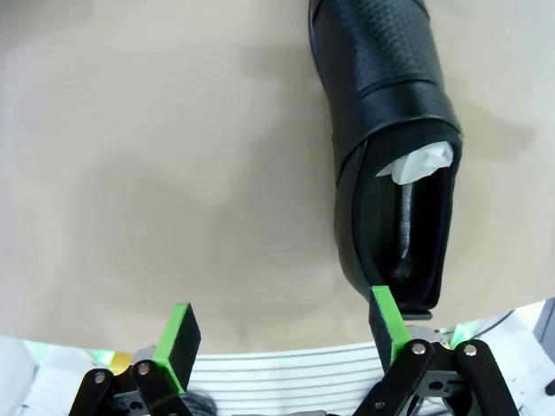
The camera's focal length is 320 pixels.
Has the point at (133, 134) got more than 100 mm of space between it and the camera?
Yes

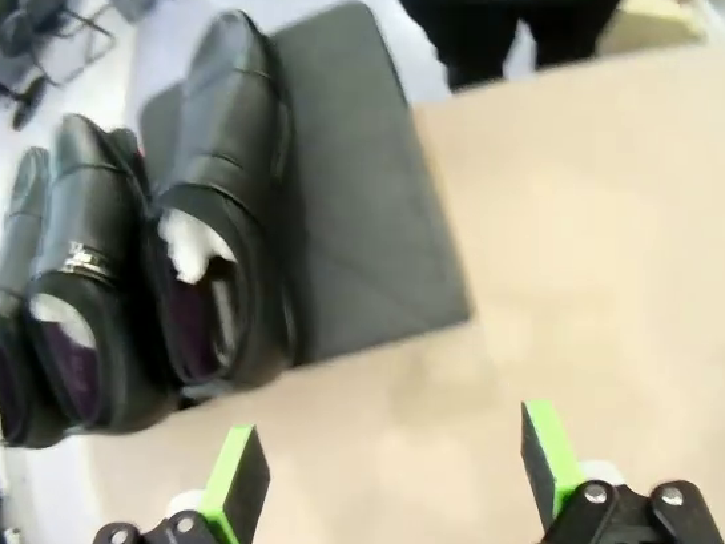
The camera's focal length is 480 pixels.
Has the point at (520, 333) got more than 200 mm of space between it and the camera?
Yes

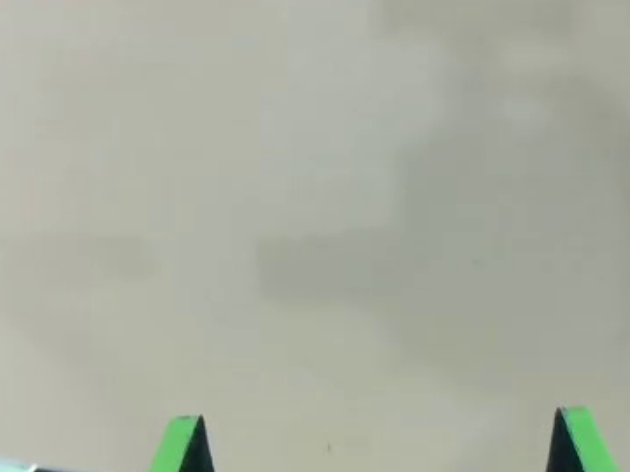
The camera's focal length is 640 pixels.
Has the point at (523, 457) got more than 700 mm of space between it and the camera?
No

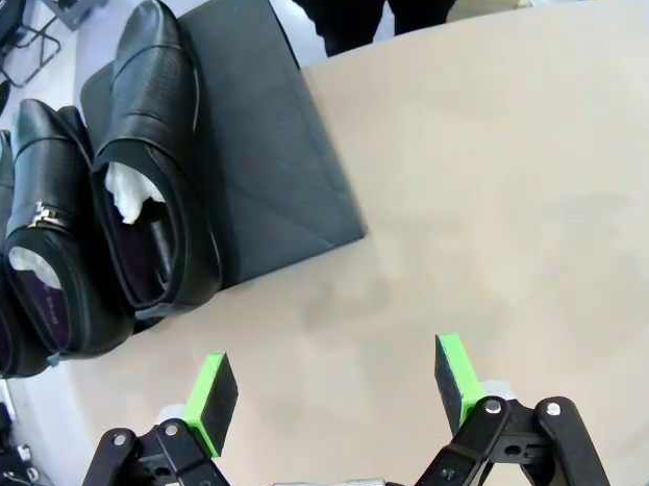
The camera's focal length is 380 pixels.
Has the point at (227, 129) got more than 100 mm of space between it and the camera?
Yes

